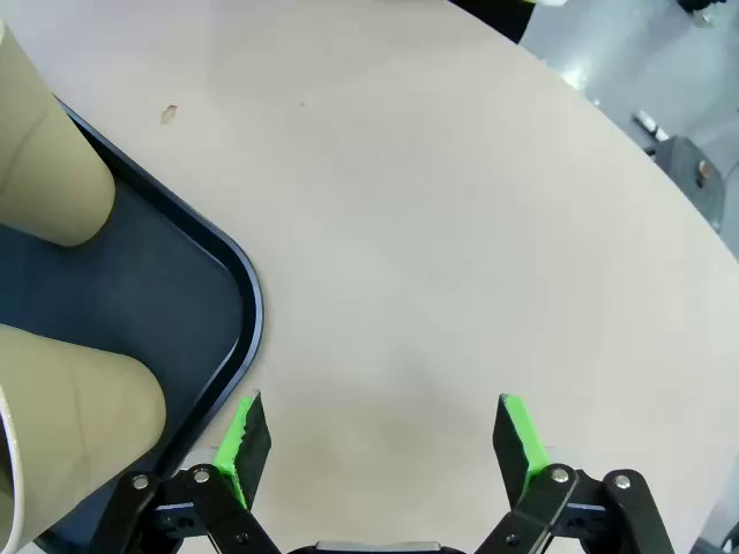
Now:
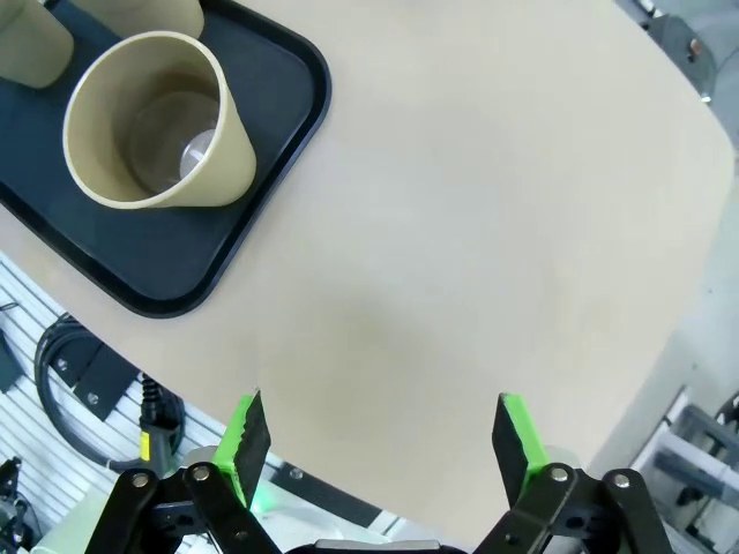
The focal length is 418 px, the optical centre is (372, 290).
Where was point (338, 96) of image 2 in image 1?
[276, 325]
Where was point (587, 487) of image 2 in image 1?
on the gripper
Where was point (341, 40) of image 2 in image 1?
[284, 240]
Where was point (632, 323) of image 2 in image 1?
out of view
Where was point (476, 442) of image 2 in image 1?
out of view
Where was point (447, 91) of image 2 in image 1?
[428, 316]
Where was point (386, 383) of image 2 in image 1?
out of view
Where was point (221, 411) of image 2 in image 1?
out of view
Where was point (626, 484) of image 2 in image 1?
on the gripper
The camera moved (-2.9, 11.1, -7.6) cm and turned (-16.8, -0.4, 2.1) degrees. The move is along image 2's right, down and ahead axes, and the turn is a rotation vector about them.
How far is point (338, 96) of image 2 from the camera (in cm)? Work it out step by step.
Match in image 1: (276, 325)
Lens distortion: too large to triangulate
Estimated depth ~ 31.8 cm
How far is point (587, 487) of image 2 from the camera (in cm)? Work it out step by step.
Match in image 1: it moves with the camera, so can't triangulate
Estimated depth ~ 8.9 cm
